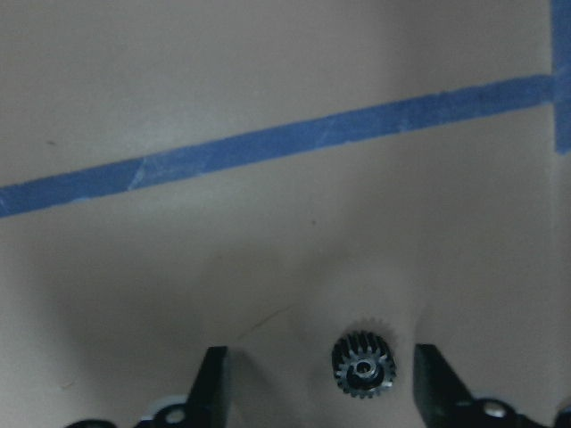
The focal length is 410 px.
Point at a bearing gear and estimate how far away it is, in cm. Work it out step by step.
Location: (361, 357)
Edge pixels: (353, 333), (372, 396)
Span in pixels = √((372 - 353)² + (396 - 333)²) = 66 px
Actual span ≈ 2.4 cm
Distance from the camera = focal length × actual span / span in pixels = 410 × 2.4 / 66 = 14.9 cm
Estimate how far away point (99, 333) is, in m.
0.15
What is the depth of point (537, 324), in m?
0.15
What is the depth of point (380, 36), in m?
0.12
